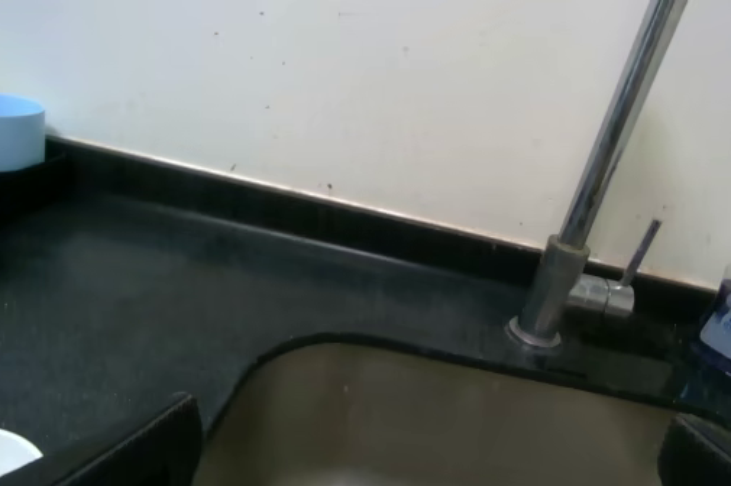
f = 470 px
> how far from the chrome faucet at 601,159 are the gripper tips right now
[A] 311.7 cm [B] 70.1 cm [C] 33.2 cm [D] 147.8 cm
C
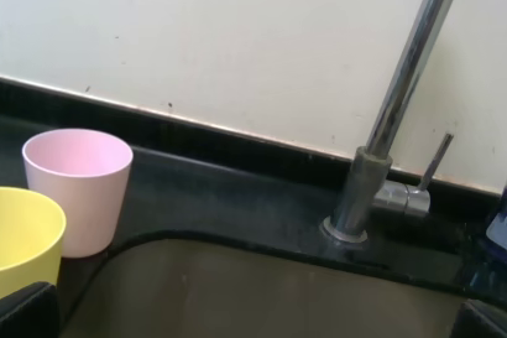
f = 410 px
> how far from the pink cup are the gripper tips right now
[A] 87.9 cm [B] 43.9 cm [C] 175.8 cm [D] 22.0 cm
D
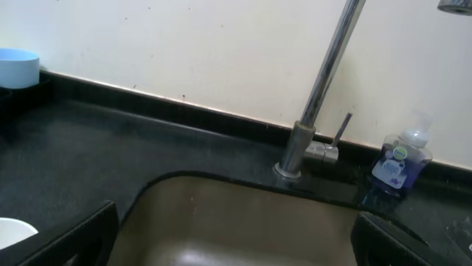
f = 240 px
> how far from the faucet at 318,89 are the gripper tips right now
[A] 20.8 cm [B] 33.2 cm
B
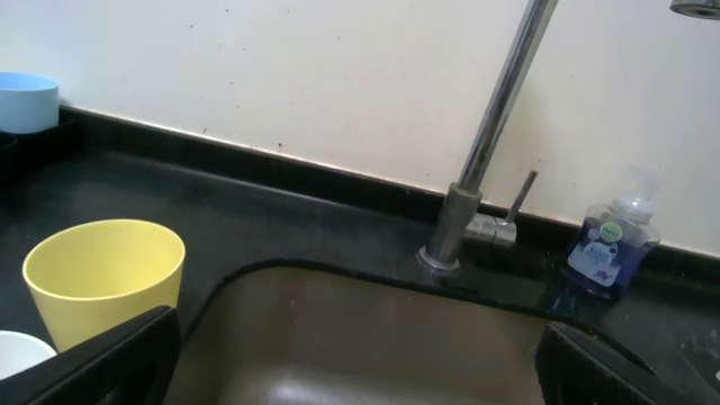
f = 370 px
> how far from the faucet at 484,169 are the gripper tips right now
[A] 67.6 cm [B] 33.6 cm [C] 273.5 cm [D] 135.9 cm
B
